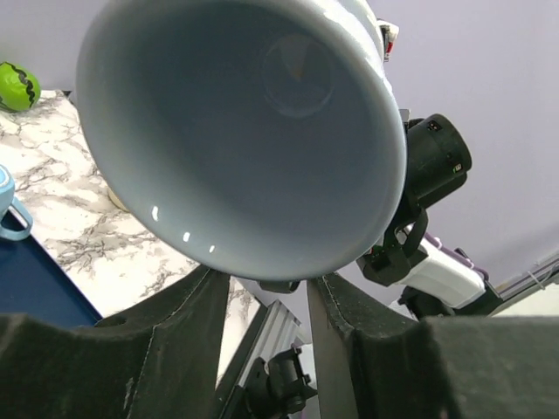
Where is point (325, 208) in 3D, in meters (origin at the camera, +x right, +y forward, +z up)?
(0.014, 0.109, 0.002)

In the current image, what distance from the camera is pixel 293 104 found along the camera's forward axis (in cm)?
12.2

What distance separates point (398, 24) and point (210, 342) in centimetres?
72.9

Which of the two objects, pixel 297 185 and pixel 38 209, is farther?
pixel 38 209

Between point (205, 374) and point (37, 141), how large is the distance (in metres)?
0.740

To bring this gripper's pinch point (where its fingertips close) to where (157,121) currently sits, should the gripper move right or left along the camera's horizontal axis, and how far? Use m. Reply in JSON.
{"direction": "left", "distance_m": 0.033}

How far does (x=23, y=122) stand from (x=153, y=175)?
73.4cm

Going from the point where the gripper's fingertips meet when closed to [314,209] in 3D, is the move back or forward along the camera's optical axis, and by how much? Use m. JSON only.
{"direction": "back", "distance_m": 0.037}

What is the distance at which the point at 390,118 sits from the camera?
3.00 inches

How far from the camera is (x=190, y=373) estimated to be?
0.079 m

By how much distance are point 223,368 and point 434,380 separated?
67.5 cm

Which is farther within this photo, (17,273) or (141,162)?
(17,273)

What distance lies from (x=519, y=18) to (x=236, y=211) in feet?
2.452

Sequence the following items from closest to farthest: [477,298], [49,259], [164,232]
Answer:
[164,232] → [477,298] → [49,259]

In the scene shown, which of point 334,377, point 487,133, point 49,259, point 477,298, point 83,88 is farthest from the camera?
point 487,133

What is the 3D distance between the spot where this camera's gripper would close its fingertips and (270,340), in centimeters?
69.2

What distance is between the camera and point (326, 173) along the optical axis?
11.4cm

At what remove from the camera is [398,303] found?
54.3cm

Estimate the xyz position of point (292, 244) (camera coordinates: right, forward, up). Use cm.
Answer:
(0.3, 11.0, -1.0)

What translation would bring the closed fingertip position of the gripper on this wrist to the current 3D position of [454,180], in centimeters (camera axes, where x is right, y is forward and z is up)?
(15.4, 14.2, 4.7)

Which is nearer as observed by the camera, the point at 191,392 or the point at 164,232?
the point at 191,392

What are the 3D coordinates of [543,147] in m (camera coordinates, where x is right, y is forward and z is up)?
(0.511, 0.660, 0.130)

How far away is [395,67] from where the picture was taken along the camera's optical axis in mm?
679

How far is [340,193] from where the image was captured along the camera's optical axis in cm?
10.6

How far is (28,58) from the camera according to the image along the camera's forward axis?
0.679 metres

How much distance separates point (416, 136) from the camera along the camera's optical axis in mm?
275

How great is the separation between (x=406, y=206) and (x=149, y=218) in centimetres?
24.8
